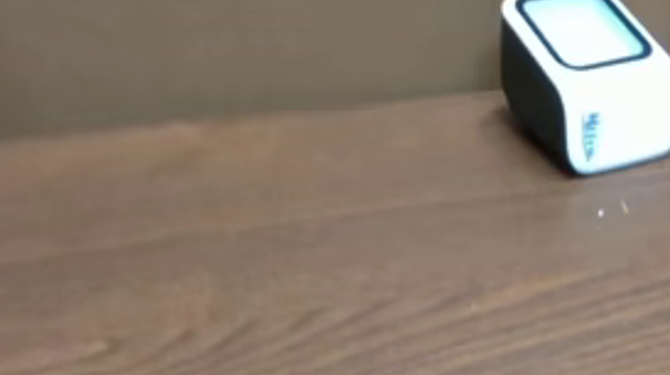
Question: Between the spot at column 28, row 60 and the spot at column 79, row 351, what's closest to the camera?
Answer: the spot at column 79, row 351

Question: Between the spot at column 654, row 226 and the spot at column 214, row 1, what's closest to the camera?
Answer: the spot at column 654, row 226

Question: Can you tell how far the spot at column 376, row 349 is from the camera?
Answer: 377 millimetres

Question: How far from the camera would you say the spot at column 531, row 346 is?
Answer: 364 millimetres

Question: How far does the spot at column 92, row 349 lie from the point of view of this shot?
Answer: 404 millimetres

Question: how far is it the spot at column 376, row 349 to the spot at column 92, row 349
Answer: 138 millimetres

